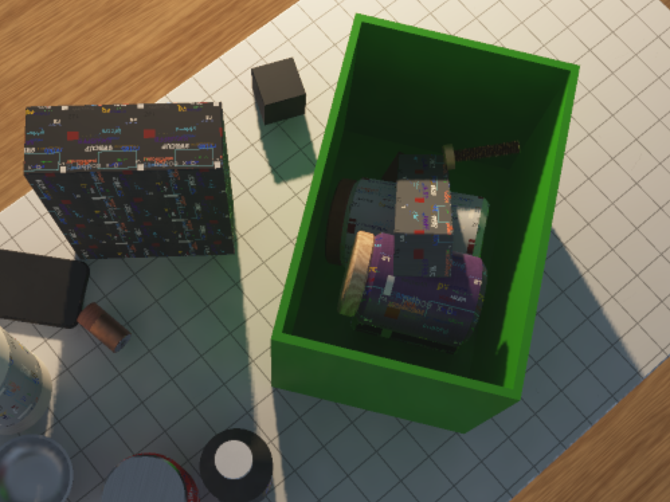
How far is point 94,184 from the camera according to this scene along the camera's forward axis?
30.23 inches

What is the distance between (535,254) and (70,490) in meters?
0.483

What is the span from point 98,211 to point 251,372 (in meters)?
0.229

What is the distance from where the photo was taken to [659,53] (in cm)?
107.6

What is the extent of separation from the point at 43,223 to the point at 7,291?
83 millimetres

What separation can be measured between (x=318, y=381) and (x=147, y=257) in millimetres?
244

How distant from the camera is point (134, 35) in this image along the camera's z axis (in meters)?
2.100

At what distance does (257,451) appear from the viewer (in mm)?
764

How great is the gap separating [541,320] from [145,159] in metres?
0.453

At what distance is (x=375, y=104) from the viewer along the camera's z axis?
3.102ft

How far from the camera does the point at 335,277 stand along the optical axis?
96.5 cm

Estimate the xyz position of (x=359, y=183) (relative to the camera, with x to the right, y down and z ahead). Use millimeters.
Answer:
(22, -62, 853)

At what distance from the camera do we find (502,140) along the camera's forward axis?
95.6cm

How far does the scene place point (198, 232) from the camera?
0.897m

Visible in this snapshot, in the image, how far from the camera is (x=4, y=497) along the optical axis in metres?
0.870

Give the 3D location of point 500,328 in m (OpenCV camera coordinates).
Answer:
(0.149, 0.070, 0.837)

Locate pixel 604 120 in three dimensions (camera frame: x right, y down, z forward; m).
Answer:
(0.301, -0.146, 1.045)
